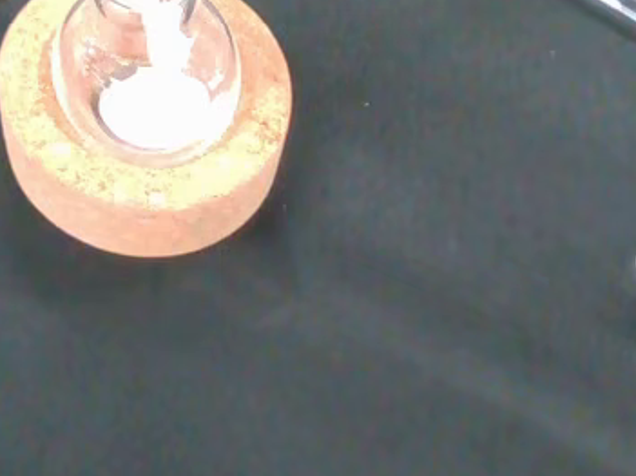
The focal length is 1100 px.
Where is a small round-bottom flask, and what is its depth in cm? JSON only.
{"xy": [145, 62], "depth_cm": 28.0}
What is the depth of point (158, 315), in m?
0.307
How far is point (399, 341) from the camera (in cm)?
31.9
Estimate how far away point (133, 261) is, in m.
0.312
